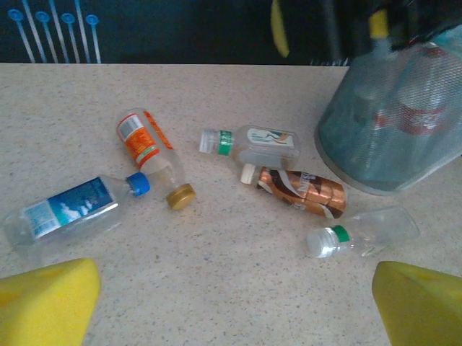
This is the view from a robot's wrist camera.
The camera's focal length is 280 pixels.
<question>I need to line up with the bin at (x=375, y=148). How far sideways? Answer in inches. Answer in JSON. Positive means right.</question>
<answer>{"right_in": 8.6}</answer>
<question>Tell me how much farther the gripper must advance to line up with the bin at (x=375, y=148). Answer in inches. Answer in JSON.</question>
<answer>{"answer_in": 13.6}</answer>
